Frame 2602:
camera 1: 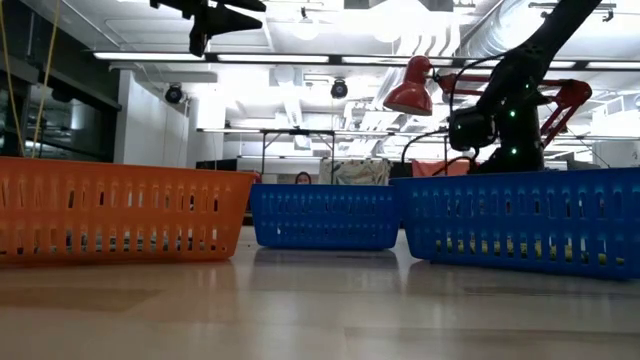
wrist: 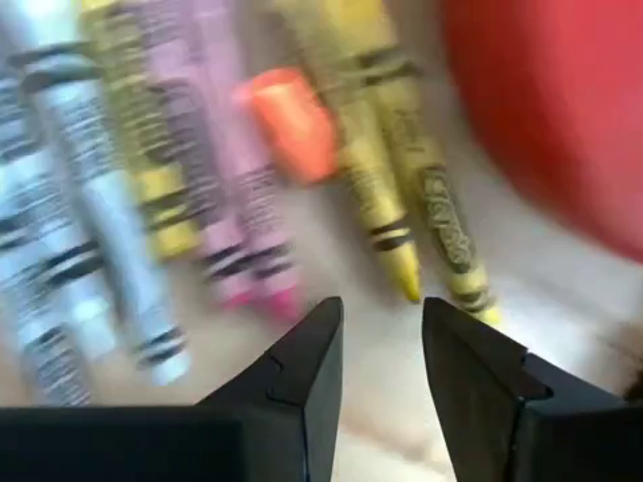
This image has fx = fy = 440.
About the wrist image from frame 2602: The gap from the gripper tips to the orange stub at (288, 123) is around five centimetres.
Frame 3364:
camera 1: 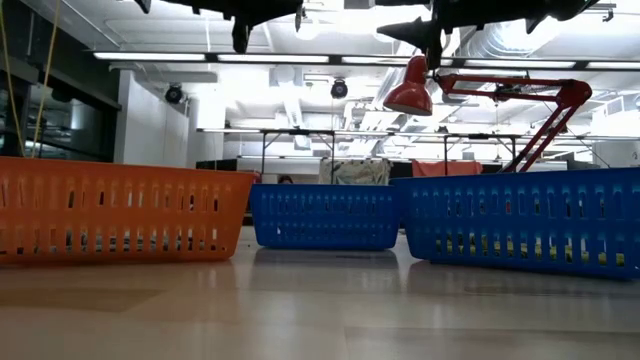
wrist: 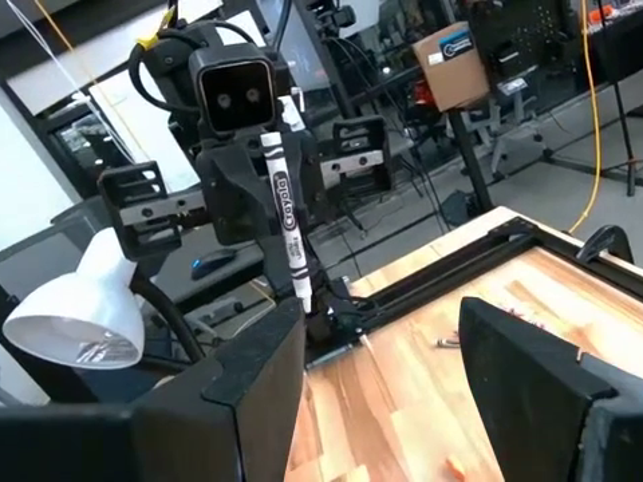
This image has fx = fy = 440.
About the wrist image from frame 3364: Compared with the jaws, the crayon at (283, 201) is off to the left.
